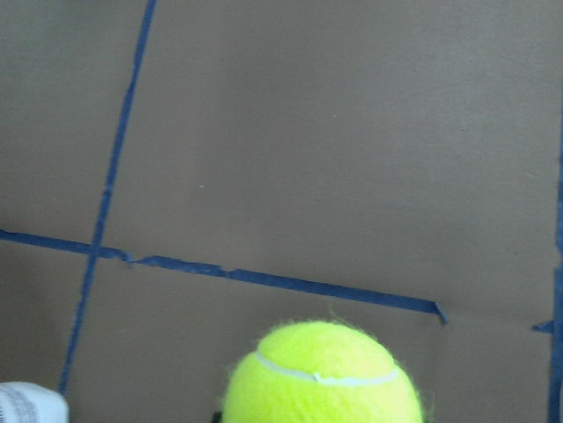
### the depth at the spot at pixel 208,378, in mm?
342

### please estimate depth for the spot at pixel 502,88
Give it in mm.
348

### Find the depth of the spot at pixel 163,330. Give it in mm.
357

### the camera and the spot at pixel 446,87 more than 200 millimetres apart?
yes

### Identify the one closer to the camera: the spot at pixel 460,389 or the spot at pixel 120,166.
spot at pixel 460,389

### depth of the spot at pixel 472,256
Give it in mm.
326

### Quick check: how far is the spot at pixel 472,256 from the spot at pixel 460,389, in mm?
101

